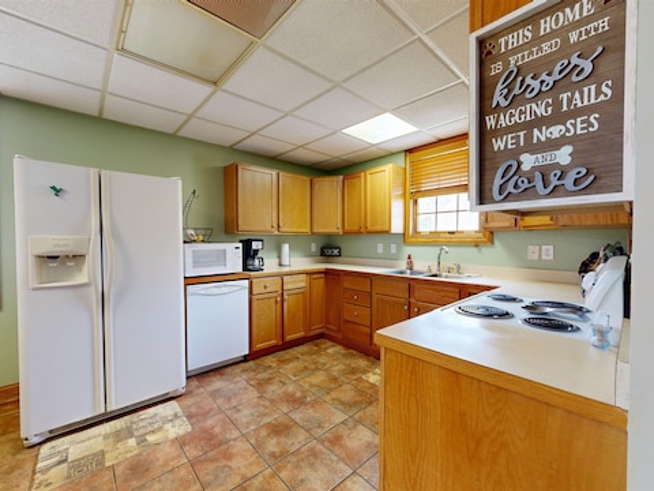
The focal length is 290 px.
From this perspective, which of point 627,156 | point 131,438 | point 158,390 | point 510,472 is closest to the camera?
point 627,156

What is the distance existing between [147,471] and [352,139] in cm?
313

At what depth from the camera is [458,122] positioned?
107 inches

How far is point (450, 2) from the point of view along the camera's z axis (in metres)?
1.40

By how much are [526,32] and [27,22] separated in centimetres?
223

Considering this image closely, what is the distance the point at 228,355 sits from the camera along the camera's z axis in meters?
2.75

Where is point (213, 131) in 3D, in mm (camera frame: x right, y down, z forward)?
(-1164, -1152, 2871)

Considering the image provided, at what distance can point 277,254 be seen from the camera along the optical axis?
3.90m

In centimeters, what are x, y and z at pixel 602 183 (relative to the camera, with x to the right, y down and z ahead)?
(62, -14, 68)

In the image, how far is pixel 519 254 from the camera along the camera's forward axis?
108 inches

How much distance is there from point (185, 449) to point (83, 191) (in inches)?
68.5

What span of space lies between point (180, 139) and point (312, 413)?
291 centimetres

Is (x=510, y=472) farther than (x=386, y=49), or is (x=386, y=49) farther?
(x=386, y=49)

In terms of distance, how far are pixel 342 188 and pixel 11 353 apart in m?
3.55

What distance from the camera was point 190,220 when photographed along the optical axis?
311 centimetres

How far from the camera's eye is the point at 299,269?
133 inches

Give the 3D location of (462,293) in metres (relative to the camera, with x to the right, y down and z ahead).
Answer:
(1.13, 0.41, 2.45)

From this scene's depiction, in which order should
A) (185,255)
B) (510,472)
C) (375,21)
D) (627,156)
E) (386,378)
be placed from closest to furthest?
(627,156), (510,472), (386,378), (375,21), (185,255)

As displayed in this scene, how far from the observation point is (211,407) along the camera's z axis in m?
2.13

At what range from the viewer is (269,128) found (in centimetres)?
281

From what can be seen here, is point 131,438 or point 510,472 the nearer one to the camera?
point 510,472

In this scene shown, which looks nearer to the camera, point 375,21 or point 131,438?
point 375,21

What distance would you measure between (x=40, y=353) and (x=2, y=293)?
0.92 meters
